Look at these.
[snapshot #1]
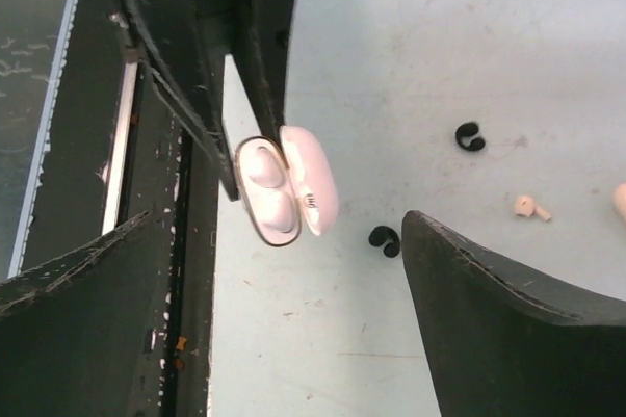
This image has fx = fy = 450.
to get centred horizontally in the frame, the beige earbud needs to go left.
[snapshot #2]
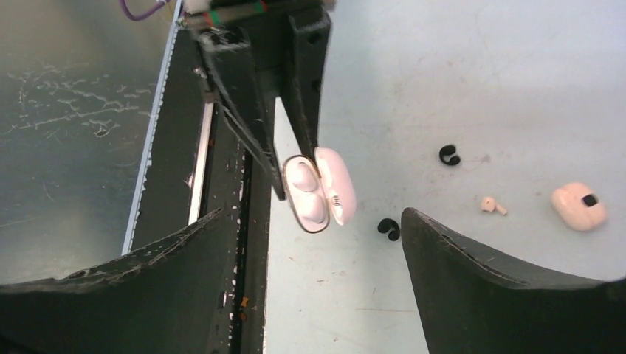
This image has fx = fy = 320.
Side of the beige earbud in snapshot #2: right.
